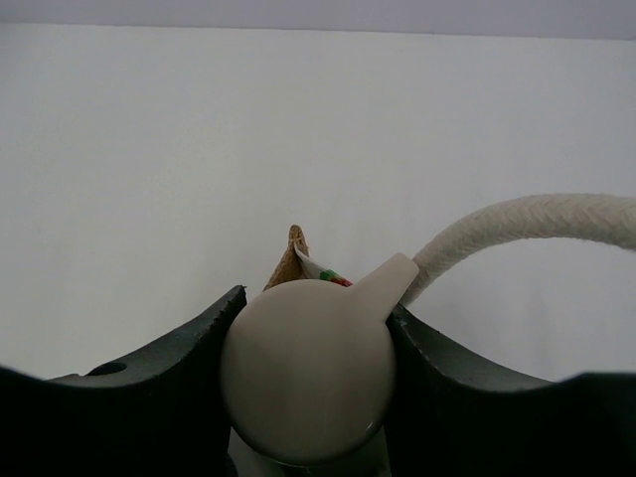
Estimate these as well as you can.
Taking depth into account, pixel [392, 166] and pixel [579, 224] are 30.6 cm apart.
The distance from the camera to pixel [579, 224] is 7.5 cm.
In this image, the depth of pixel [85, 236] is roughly 35.9 cm.
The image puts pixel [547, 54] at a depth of 42.4 cm.
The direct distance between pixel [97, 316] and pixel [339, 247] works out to 21.2 cm.
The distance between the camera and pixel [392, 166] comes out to 37.3 cm.
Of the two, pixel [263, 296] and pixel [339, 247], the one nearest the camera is pixel [263, 296].
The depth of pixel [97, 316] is 32.4 cm.
